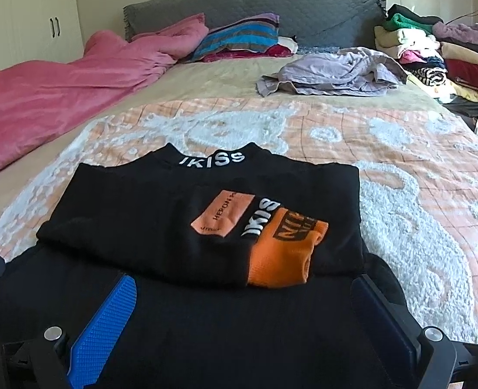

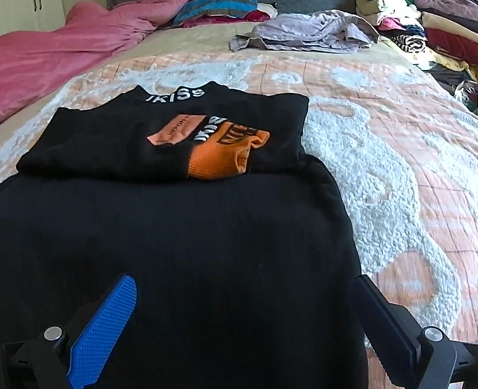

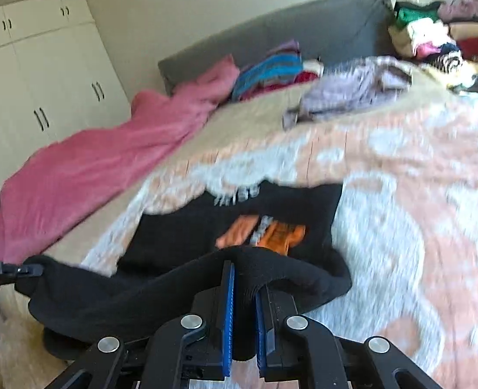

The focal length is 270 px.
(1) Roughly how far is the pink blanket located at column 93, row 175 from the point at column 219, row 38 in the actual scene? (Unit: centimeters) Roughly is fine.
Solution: 181 cm
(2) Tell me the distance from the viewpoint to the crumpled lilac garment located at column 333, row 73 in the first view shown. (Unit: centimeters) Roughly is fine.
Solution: 74 cm
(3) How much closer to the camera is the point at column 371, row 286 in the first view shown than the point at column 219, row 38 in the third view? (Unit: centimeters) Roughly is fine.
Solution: 200 cm
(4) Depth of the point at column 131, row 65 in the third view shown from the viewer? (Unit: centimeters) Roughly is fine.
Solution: 264 cm
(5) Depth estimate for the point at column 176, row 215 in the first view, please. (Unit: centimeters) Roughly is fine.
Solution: 27 cm
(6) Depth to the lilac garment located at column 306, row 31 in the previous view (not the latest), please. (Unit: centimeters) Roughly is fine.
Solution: 73 cm
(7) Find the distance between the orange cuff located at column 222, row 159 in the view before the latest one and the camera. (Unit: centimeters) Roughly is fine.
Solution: 23 cm
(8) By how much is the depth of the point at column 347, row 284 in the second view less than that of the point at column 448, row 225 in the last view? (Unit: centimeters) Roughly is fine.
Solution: 11 cm
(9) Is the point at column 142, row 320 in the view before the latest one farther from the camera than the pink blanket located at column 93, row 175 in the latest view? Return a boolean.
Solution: false
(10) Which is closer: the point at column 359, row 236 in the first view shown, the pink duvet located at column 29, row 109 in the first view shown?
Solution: the point at column 359, row 236 in the first view shown
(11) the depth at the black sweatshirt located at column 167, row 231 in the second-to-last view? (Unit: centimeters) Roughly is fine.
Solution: 18 cm
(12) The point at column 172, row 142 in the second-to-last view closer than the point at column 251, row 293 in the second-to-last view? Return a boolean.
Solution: false
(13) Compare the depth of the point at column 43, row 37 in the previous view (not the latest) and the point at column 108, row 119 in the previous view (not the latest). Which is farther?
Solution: the point at column 43, row 37 in the previous view (not the latest)
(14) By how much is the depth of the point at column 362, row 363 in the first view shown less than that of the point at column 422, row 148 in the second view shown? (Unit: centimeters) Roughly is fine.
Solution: 14 cm
